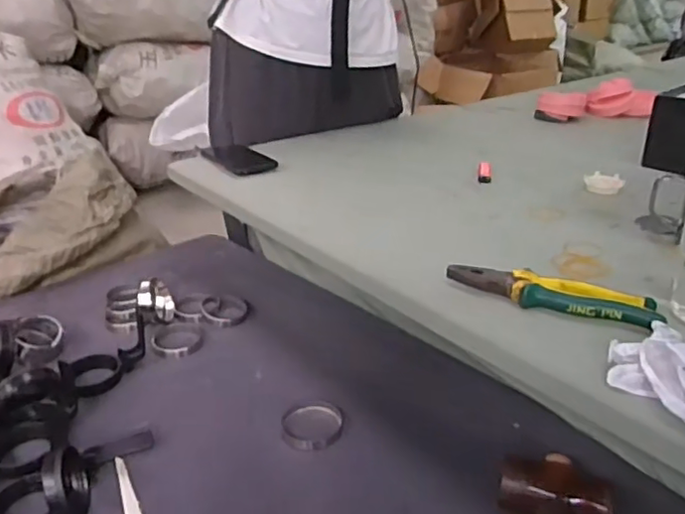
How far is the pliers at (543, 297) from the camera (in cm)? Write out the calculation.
Edge pixels: (446, 271), (666, 319)
Physical span across the line of sight ≈ 22.5 cm
Span in pixels = √((666 − 446)² + (319 − 271)²) = 225 px
Focal length ≈ 610 px
Distance from the camera = focal length × physical span / span in pixels = 610 × 22.5 / 225 = 61.0 cm
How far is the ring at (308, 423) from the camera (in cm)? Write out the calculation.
Edge pixels: (281, 425), (343, 425)
Physical span across the line of sight ≈ 7.4 cm
Span in pixels = 343 − 281 = 62 px
Distance from the camera = focal length × physical span / span in pixels = 610 × 7.4 / 62 = 72.8 cm
